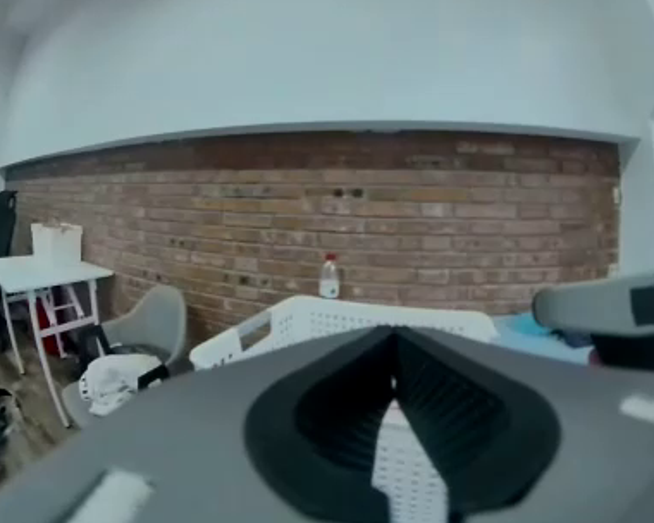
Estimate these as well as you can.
### How far away from the viewer does the point at (458, 43) sit? Report lengths in cm.
~57.7 cm

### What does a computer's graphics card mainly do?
It processes and renders the images shown on the screen.

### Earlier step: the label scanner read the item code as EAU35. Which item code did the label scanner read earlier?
EAU35

### Tell me: the point at (160, 141) or the basket located at (298, 324), which is nearer the camera?
the basket located at (298, 324)

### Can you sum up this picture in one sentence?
A wide-angle view from a gripper shows a room with a brick wall, a white perforated basket, a bottle with a red cap, and a chair and white table off to the left.

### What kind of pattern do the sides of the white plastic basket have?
Small holes (perforations)

